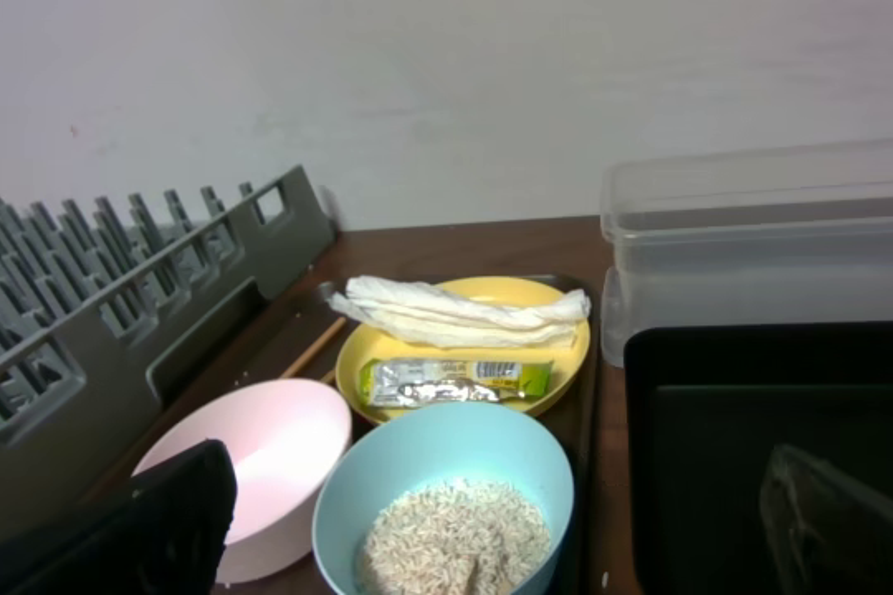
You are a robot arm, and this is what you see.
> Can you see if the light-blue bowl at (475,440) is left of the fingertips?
yep
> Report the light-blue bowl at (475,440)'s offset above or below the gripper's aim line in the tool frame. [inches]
down: 5 inches
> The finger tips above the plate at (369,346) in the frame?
nope
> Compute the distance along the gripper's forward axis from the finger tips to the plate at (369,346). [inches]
12 inches
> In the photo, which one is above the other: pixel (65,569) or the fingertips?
the fingertips
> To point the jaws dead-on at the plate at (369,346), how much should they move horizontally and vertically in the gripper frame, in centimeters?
left: 10 centimeters, down: 14 centimeters
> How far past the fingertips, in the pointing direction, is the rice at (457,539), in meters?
0.11 meters
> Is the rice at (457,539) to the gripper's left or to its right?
left
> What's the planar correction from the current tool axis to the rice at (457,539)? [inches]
left: 1 inch, down: 6 inches
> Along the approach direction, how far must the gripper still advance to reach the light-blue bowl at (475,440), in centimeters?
17 centimeters
